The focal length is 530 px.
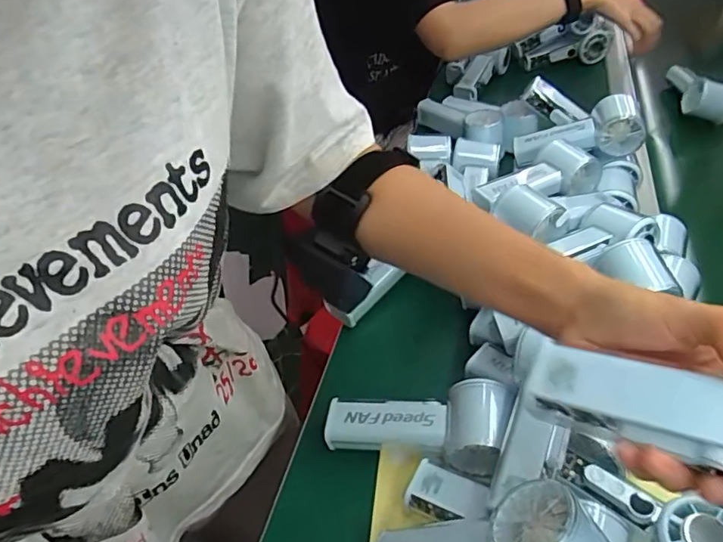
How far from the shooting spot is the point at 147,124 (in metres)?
0.198

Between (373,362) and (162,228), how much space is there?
33.3 centimetres

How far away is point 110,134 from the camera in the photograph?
19.1cm

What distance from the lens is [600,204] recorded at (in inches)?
20.80

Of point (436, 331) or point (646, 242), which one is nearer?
point (646, 242)

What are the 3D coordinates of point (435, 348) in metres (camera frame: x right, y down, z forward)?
(0.073, 0.075, 0.514)

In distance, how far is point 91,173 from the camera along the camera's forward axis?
0.622ft

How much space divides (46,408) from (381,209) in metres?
0.222

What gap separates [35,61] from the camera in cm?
17.8

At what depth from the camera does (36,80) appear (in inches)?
7.05

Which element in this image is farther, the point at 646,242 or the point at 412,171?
the point at 646,242

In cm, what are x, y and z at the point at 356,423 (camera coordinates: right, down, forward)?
(-0.2, 12.5, 44.3)

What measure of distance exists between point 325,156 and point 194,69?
0.140 meters

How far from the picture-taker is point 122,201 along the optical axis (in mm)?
196

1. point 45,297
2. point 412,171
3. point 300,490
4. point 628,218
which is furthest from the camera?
point 628,218

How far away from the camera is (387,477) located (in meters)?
0.439

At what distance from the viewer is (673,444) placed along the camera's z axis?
0.217 m

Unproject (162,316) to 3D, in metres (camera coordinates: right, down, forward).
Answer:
(-0.073, 0.017, 0.208)

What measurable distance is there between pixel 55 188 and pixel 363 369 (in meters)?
0.358

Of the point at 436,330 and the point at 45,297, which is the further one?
the point at 436,330

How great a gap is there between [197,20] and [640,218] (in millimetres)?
430

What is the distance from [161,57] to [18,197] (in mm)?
67

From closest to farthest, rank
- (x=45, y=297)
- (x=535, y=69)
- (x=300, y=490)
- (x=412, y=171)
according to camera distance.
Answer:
(x=45, y=297) < (x=412, y=171) < (x=300, y=490) < (x=535, y=69)
